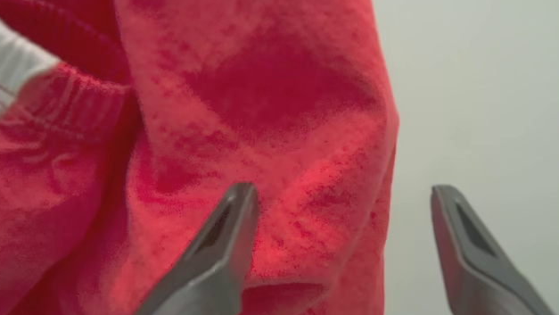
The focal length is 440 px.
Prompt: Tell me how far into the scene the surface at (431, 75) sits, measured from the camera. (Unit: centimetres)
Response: 58.7

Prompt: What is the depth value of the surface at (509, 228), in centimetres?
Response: 61.4

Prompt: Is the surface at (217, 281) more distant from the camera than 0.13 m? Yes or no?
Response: no

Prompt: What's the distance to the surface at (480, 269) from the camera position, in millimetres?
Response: 78

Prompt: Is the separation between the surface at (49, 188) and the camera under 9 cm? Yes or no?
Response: no

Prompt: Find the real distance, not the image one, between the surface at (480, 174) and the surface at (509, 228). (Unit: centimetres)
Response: 9.6

